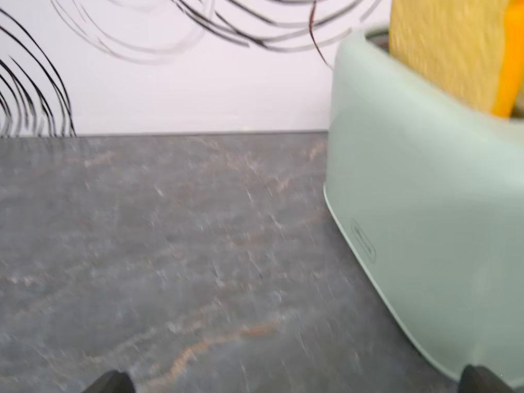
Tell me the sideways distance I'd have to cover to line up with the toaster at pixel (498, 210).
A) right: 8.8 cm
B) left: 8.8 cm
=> A
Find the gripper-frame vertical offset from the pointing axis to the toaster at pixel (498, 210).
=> up: 1.0 cm
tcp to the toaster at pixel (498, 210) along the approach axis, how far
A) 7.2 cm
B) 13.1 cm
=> A
